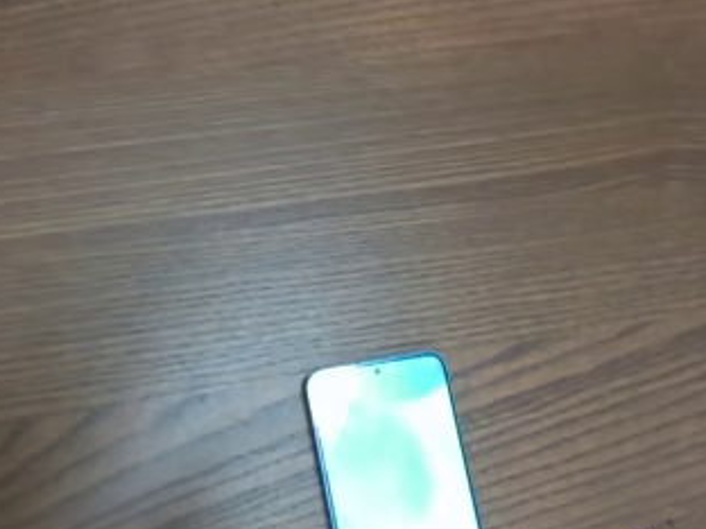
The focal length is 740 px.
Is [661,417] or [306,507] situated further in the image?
[661,417]

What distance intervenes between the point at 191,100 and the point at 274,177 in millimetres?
61

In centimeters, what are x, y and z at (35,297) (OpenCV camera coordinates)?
(-15.5, 1.6, 34.5)

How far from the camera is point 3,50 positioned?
37.3 cm

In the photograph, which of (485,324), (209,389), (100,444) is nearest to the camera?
(100,444)

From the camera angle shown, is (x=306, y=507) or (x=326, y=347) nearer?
(x=306, y=507)

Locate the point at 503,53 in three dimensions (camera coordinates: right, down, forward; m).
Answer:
(0.088, -0.125, 0.458)

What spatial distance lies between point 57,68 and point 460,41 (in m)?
0.230

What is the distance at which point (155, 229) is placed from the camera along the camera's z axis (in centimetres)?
37.1

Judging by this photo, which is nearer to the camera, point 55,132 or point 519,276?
point 55,132

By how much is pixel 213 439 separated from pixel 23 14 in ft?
0.801

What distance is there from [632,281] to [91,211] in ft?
0.998

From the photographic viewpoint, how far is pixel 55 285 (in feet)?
1.146

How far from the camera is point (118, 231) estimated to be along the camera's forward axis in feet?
1.197

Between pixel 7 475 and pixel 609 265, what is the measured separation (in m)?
0.342

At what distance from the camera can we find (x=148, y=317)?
1.174 feet

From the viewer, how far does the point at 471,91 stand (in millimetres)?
445

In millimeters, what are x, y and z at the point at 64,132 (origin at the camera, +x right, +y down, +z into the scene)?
(-149, -68, 371)

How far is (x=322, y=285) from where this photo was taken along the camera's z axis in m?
0.388

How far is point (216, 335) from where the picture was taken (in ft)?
1.199

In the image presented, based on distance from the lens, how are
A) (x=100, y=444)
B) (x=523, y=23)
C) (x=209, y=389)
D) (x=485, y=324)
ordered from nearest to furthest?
(x=100, y=444), (x=209, y=389), (x=485, y=324), (x=523, y=23)

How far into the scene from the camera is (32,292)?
345 mm

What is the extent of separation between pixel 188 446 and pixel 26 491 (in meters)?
0.078
